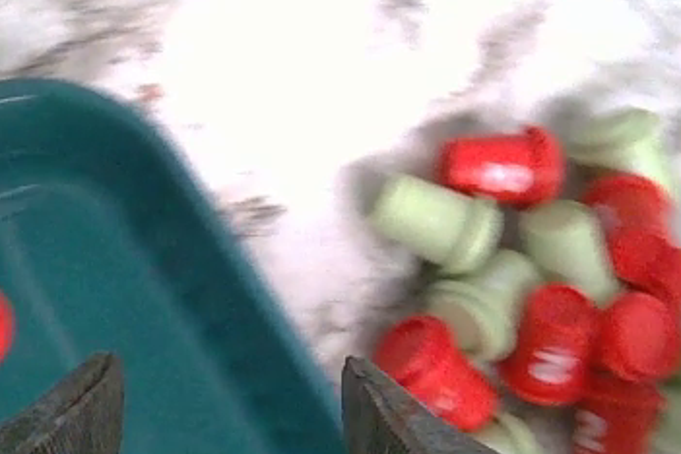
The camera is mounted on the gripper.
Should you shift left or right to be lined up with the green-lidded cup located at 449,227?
Right.

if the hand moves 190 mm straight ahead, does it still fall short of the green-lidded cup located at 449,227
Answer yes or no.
No.

